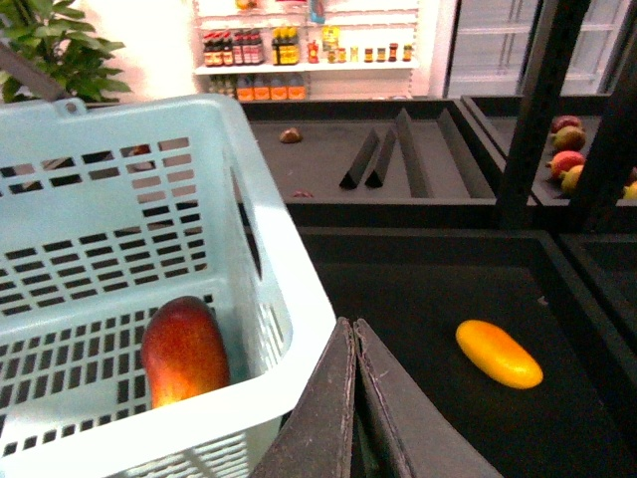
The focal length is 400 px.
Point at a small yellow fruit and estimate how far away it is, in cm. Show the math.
Location: (490, 348)
Edge pixels: (484, 371), (513, 339)
Size in pixels = sqrt((513 - 484)^2 + (371 - 339)^2) = 43 px
Physical size: about 6.4 cm
Depth = focal length * physical size / size in pixels = 400 * 6.4 / 43 = 59.5 cm
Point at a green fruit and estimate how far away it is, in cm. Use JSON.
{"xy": [571, 136], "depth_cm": 109.9}
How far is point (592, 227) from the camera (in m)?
0.736
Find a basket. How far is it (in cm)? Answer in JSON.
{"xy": [122, 196], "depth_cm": 35.8}
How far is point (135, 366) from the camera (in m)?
0.371
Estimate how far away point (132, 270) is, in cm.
41.9
